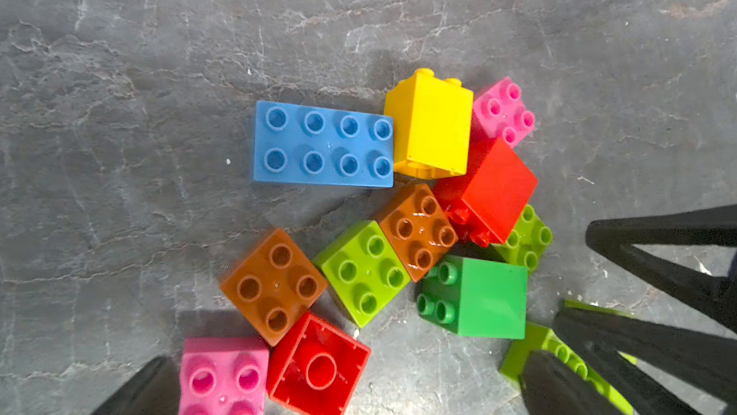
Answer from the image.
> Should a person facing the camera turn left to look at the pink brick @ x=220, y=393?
No.
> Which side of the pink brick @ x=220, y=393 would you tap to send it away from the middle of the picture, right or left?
Right.
